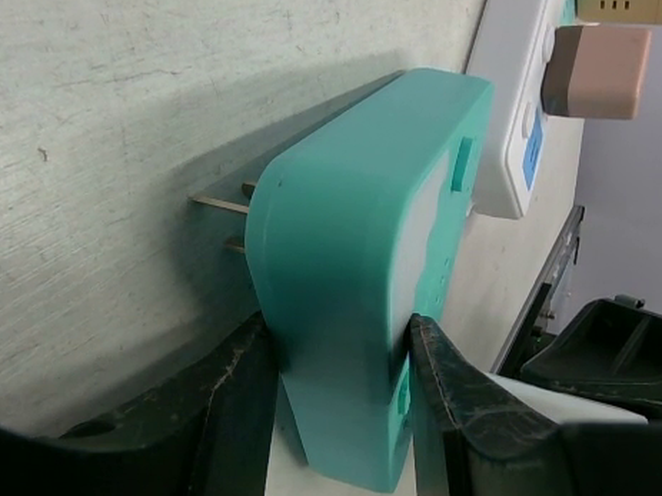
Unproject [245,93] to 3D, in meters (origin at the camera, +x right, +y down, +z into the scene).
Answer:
(-0.021, -0.037, 0.139)

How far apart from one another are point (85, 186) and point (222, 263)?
0.04 metres

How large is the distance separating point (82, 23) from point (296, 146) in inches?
1.79

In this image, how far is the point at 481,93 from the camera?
18.0 cm

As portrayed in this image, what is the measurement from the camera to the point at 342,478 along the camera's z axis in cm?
19.2

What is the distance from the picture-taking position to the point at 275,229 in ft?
0.36

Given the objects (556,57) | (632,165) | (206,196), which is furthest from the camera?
(632,165)

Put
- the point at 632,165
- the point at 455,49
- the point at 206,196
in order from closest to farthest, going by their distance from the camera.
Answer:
the point at 206,196 < the point at 455,49 < the point at 632,165

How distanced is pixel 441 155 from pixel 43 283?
8.6 centimetres

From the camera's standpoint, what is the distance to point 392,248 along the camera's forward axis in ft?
0.35

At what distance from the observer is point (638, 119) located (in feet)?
2.17

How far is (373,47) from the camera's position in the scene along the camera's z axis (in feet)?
0.61

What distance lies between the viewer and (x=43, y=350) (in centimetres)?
10.5

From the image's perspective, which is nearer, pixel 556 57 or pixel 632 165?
pixel 556 57

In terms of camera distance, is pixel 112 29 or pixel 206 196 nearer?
pixel 112 29

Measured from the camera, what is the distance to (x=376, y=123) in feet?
0.46

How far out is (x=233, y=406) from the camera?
0.10m

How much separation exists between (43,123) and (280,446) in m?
0.13

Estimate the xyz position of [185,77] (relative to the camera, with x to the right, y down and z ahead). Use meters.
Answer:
(-0.031, -0.036, 0.122)

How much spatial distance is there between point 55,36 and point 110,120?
0.67 inches

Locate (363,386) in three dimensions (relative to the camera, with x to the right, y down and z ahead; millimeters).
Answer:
(8, 35, 140)

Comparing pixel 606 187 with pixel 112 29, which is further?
pixel 606 187

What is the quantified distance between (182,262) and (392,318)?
50 mm
